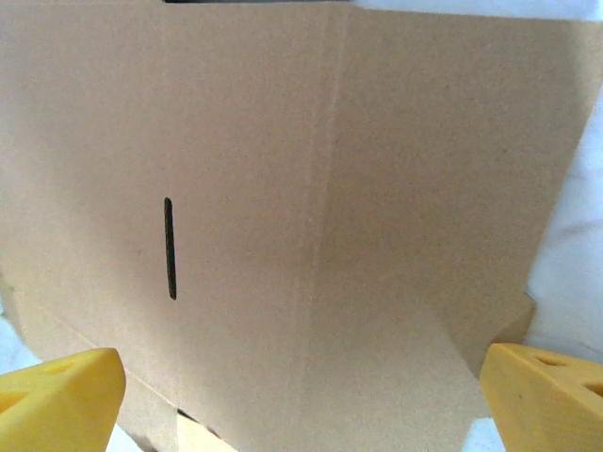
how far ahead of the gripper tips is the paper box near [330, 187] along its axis about 2.7 cm
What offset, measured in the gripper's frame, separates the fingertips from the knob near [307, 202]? I don't see the knob anywhere in the frame.
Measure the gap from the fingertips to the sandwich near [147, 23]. I can't answer that: there isn't a sandwich in the photo.
